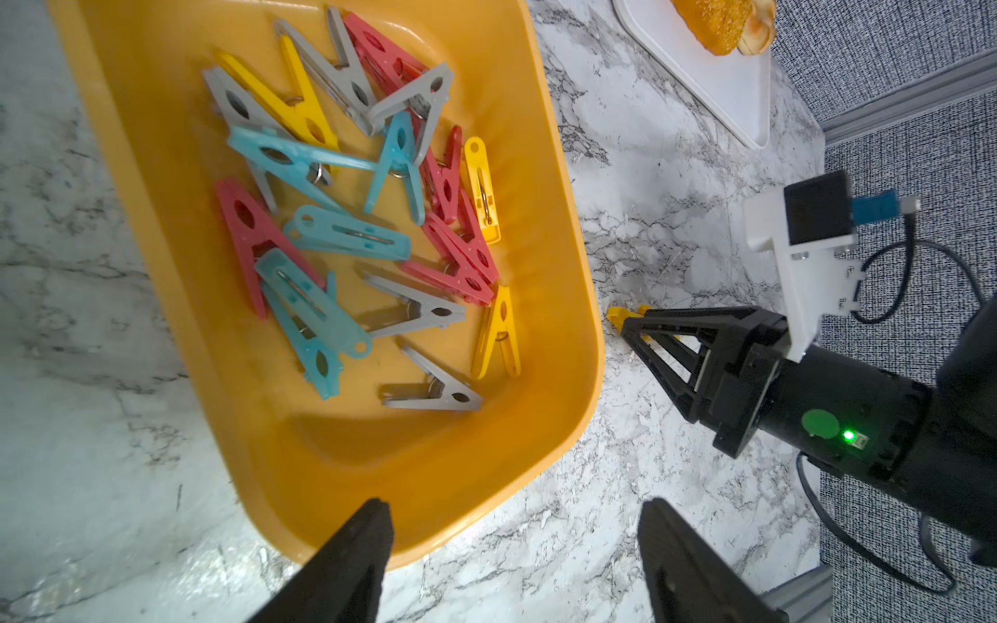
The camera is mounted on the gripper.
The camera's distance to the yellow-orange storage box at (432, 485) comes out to 16.1 centimeters.
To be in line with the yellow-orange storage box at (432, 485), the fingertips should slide 3.5 centimeters left.
